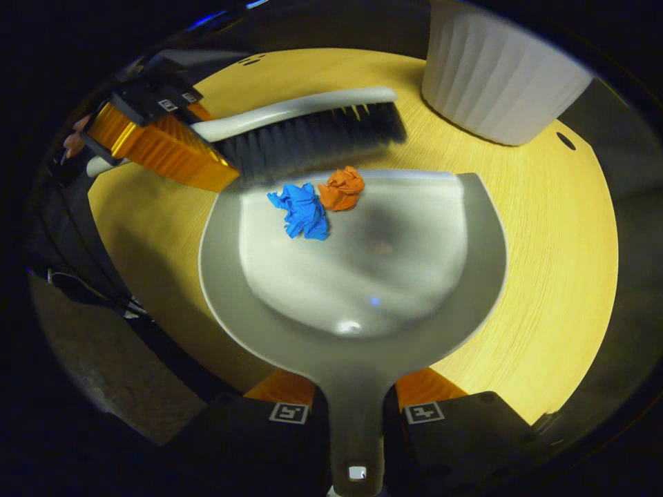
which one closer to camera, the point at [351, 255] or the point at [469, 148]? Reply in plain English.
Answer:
The point at [351, 255], it seems.
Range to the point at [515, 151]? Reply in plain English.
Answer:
Somewhere near 189 mm.
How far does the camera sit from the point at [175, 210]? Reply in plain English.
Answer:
It's 227 mm away.
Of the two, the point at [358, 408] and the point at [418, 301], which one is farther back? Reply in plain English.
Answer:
It would be the point at [418, 301].
